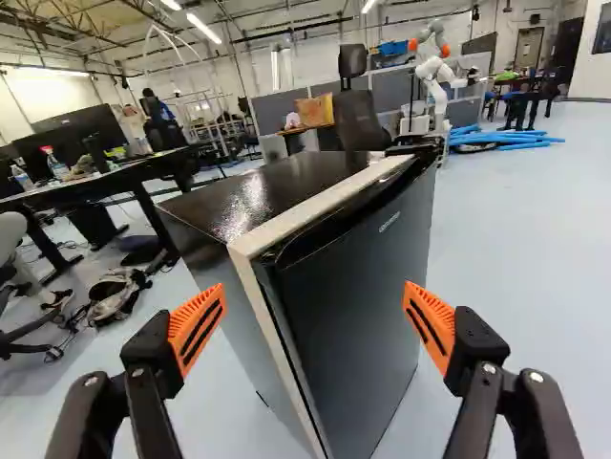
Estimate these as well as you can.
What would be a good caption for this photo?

A gripper with orange fingers faces a small dark fridge in a large lab space.

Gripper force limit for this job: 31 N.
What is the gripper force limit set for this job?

31 N

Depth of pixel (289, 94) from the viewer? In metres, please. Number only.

3.08

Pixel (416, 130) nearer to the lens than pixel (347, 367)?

no

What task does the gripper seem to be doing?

Approaching a mini fridge, perhaps to open it

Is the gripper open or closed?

The gripper is open, with its two fingers spread wide apart.

